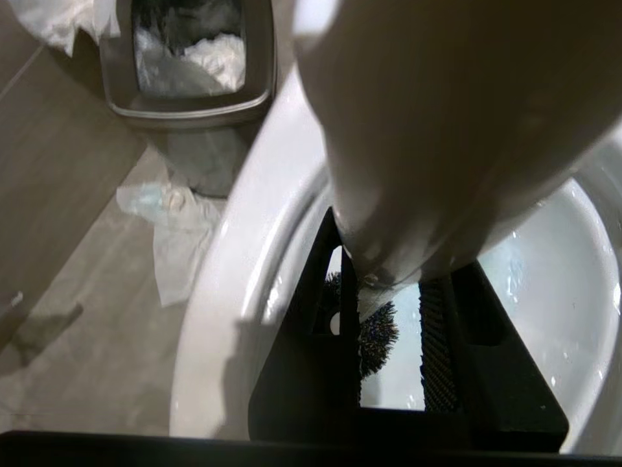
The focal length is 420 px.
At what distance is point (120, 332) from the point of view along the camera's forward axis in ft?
2.24

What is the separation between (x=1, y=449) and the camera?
0.170 feet

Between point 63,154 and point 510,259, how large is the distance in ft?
1.91

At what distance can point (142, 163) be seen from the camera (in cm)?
73.4

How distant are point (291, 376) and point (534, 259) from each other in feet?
1.31

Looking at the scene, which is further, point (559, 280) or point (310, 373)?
point (559, 280)

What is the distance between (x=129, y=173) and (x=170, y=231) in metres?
0.12

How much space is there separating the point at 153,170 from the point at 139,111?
1.047 feet

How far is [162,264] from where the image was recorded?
70.2 centimetres

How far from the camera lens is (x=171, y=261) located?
703 mm

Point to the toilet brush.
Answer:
[377, 337]

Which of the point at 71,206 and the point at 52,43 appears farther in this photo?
the point at 71,206

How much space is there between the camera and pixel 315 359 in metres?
0.08

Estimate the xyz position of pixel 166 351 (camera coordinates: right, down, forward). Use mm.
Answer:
(-223, 183, 673)

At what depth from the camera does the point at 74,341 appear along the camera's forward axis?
0.68 m

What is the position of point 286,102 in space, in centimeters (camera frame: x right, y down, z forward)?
(-1.6, -9.3, 29.9)

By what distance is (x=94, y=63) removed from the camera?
0.55m

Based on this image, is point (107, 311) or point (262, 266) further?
point (107, 311)
